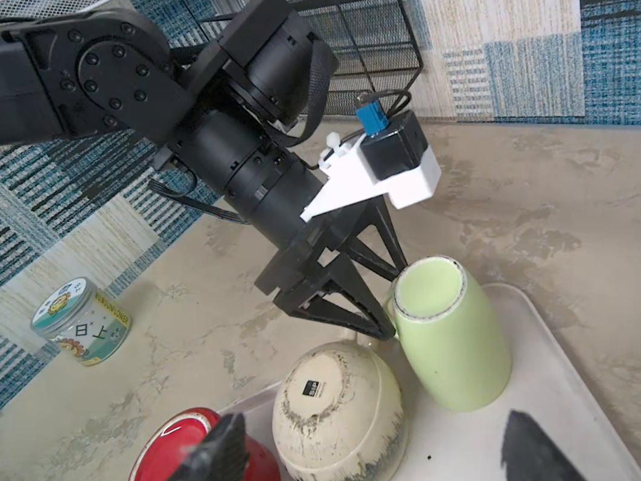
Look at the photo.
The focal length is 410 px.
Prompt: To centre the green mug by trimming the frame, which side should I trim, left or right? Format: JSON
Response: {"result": "left"}

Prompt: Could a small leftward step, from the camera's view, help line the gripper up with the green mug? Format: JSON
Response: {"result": "no"}

